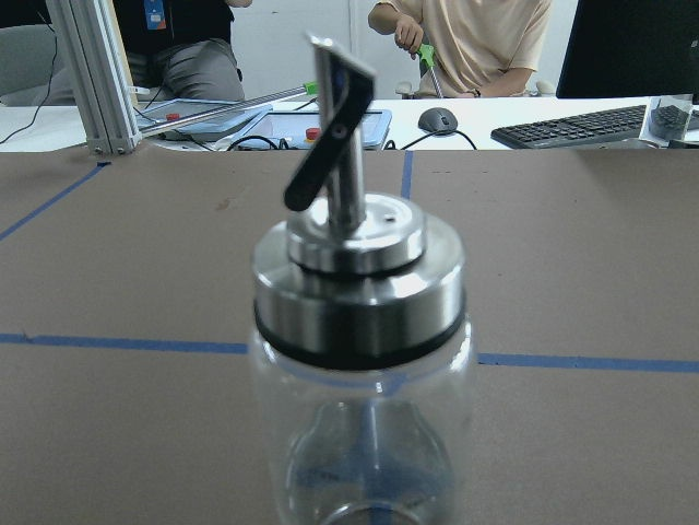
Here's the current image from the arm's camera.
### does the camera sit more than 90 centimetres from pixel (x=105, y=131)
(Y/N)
N

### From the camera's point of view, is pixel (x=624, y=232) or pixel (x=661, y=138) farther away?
Pixel (x=661, y=138)

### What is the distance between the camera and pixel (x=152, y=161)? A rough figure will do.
67 centimetres

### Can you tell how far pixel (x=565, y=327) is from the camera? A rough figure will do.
35 centimetres

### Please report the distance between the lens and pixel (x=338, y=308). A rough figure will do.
10 centimetres

